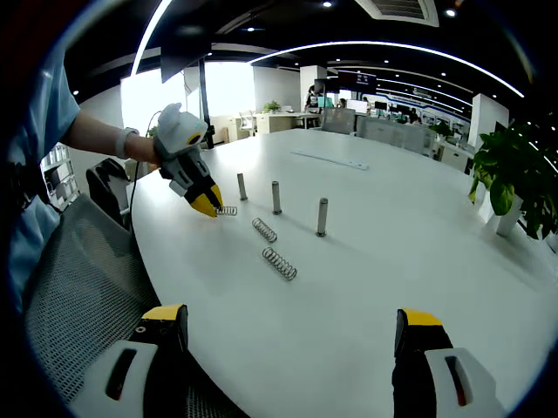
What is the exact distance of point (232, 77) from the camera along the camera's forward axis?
11.596ft

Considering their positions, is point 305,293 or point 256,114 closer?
point 305,293

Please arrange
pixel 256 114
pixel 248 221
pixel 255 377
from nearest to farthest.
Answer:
1. pixel 255 377
2. pixel 248 221
3. pixel 256 114

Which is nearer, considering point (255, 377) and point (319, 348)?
point (255, 377)

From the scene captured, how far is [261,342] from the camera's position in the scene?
0.484 ft

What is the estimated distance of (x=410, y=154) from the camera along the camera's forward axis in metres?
0.737

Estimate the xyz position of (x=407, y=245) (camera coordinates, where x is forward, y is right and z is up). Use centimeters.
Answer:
(24.6, 19.0, -3.7)

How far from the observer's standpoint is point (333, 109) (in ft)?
7.256

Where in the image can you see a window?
(228,87)

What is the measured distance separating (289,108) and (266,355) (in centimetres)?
501.2

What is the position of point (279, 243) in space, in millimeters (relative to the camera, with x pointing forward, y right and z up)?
(262, -11, -31)

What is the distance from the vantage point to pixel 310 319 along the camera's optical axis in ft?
0.552

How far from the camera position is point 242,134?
4.368 metres

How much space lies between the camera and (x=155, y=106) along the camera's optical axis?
2.618m

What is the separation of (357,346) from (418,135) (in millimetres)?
1154

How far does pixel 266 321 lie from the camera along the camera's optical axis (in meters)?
0.167

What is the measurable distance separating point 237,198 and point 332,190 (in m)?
0.206

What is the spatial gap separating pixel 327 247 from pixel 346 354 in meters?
0.148
